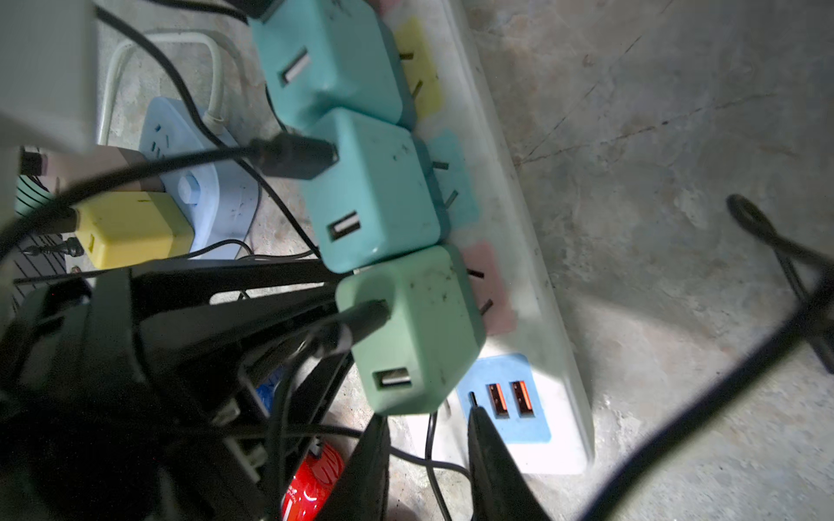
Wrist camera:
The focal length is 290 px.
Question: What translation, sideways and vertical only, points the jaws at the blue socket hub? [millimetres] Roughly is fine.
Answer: left 148 mm, up 40 mm

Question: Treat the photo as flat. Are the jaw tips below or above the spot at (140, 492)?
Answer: above

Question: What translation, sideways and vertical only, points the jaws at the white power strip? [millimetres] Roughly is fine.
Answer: right 34 mm, up 35 mm

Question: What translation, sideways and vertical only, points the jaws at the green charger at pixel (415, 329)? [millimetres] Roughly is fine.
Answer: left 3 mm, up 35 mm

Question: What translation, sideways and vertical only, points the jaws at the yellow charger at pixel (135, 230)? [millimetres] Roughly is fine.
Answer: left 173 mm, up 24 mm

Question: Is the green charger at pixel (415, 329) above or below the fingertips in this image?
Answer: above

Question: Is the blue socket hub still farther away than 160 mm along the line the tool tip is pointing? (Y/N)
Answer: N

